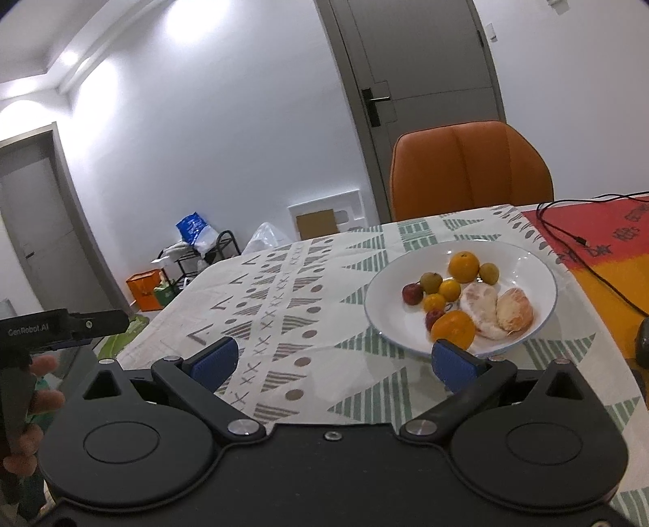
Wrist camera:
Measured point to point, the orange chair located at (470,170) and the patterned tablecloth located at (292,300) are 63.7cm apart.
The Euclidean distance from the white plate located at (539,284) to the spot at (166,52) measures 234.7cm.
From the look of it, the orange chair located at (470,170) is 75.7cm from the camera.
The camera is separated from the patterned tablecloth located at (292,300) by 42.7cm.
Of the white plate located at (539,284) and the spot at (293,268), the shallower in depth is the white plate located at (539,284).
The spot at (166,52) appears at a camera distance of 144.2cm.
